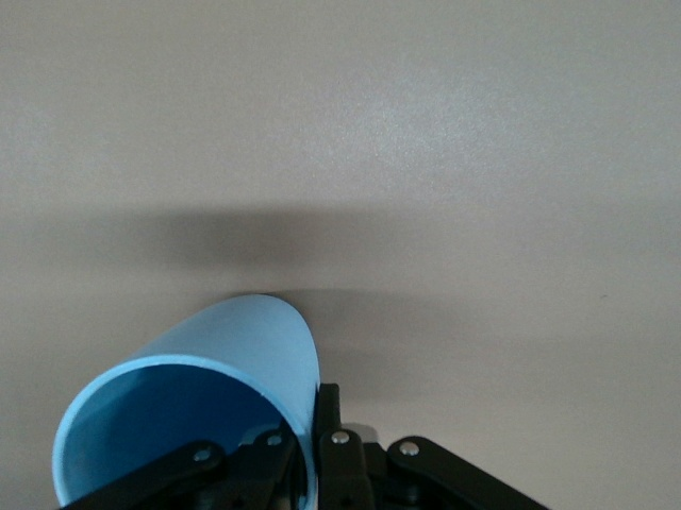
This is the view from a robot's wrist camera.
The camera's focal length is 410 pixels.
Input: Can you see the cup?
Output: yep
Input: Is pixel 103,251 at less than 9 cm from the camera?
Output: nope
